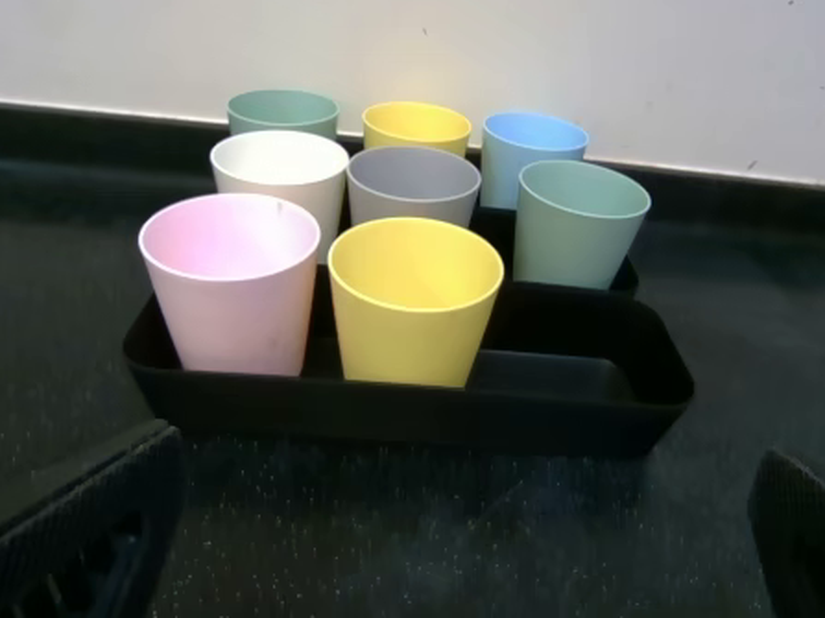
- Compared to 12 cm, is the pink cup near (226, 242) wider? Yes or no?
- no
- Estimate, in the real 3D scene, the distance from the pink cup near (226, 242) to the black tray near (530, 415). Tell me briefly.
- I get 16.2 cm.
